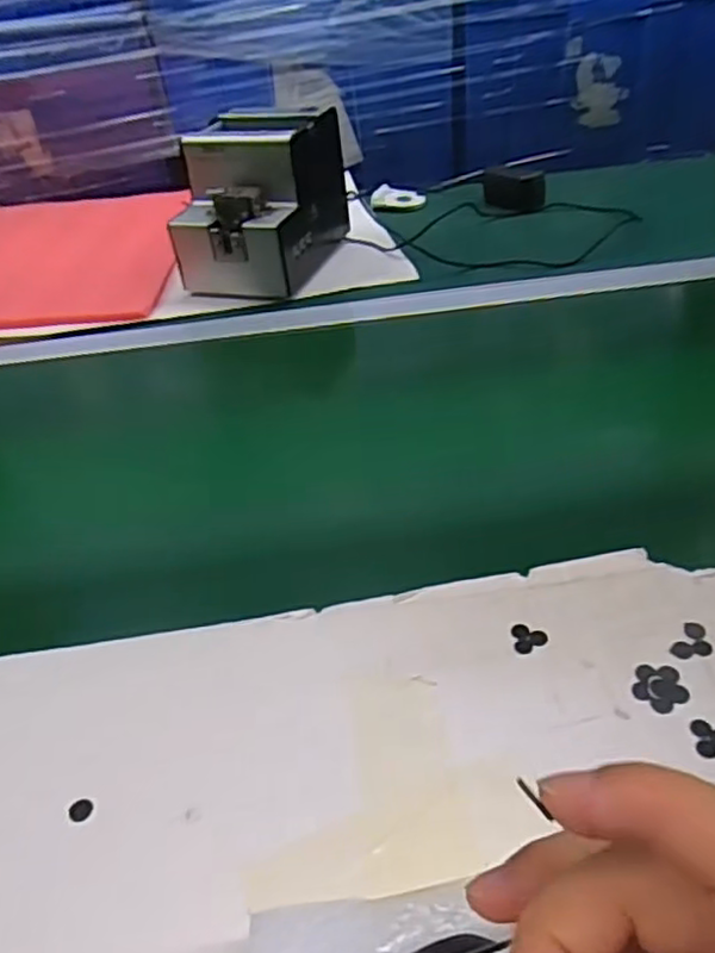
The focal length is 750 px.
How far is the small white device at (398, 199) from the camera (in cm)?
100.0
